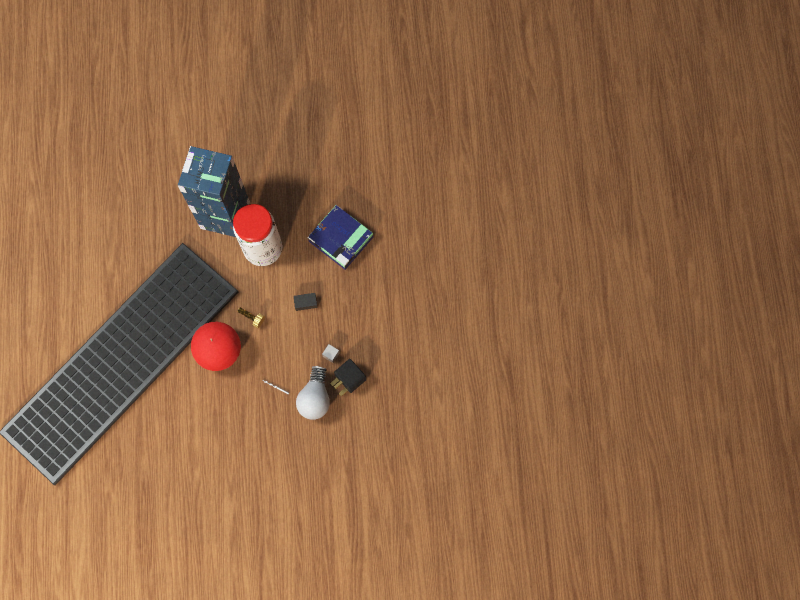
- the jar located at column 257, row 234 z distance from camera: 1.98m
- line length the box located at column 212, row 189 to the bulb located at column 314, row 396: 0.37m
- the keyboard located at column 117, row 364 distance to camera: 2.04m
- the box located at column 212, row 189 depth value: 1.92m
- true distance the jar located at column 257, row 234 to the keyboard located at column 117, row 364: 0.33m
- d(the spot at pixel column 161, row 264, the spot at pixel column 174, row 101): 0.31m
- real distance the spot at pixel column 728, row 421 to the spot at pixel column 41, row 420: 1.12m
